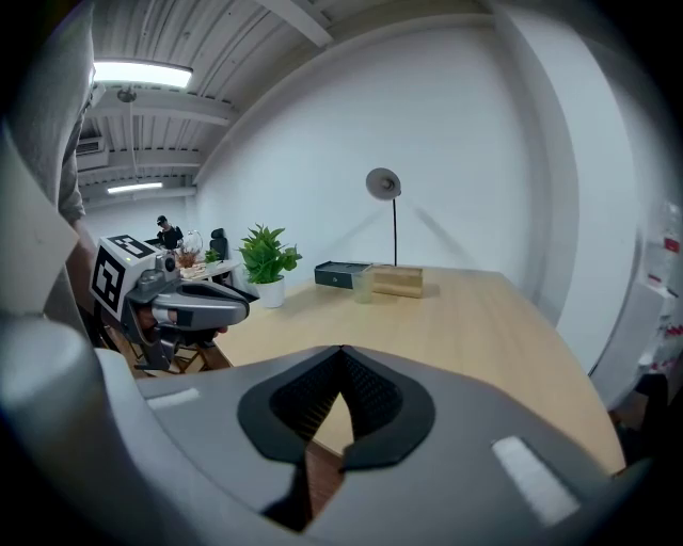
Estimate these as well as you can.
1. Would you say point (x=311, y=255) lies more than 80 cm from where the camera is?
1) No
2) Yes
2
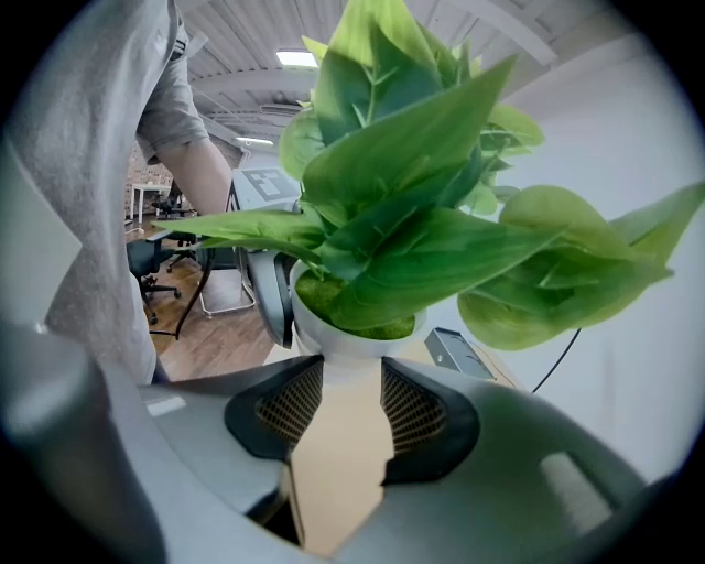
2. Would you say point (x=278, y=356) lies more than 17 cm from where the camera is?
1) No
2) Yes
2
